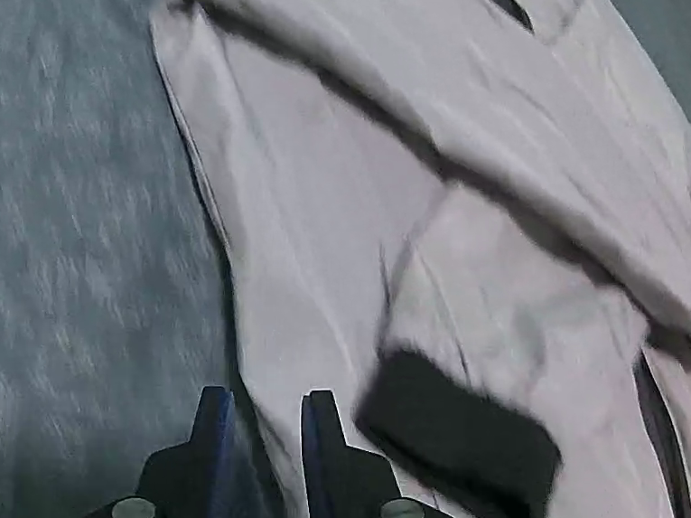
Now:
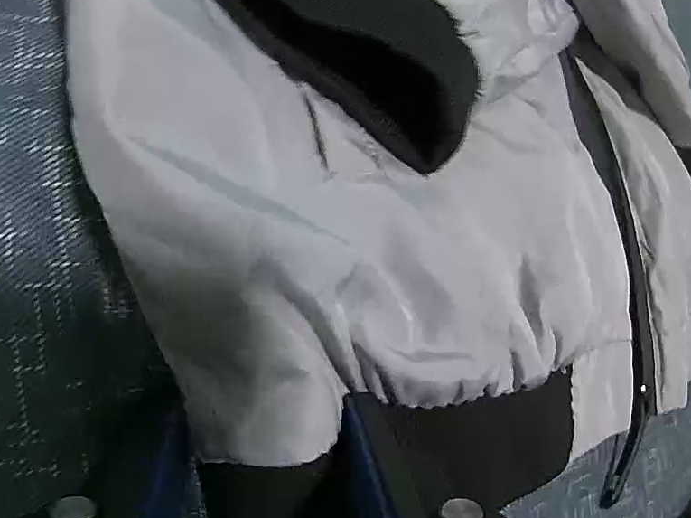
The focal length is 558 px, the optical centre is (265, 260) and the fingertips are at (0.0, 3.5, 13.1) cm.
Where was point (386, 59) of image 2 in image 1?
[495, 492]
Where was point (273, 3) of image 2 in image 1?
[411, 454]
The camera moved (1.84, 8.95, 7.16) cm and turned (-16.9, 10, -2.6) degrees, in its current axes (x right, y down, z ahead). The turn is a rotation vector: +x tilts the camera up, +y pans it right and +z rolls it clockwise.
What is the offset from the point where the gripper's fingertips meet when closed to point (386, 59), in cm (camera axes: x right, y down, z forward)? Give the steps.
Match in image 1: (495, 492)
Lens distortion: too large to triangulate
Depth: about 13.7 cm
Right of the camera: about 3.2 cm
Down from the camera: about -5.3 cm
Offset = (right, down, depth) - fingertips = (3.2, -5.3, 13.7) - (0.0, 3.5, 13.1) = (3.2, -8.8, 0.6) cm
Would closing now pinch that exact spot? no
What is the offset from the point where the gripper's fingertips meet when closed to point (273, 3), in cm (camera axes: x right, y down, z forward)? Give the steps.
Match in image 1: (411, 454)
Lens distortion: too large to triangulate
Depth: about 13.0 cm
Right of the camera: about 0.2 cm
Down from the camera: about -6.5 cm
Offset = (right, down, depth) - fingertips = (0.2, -6.5, 13.0) - (0.0, 3.5, 13.1) = (0.2, -10.0, -0.1) cm
Would closing now pinch that exact spot? no
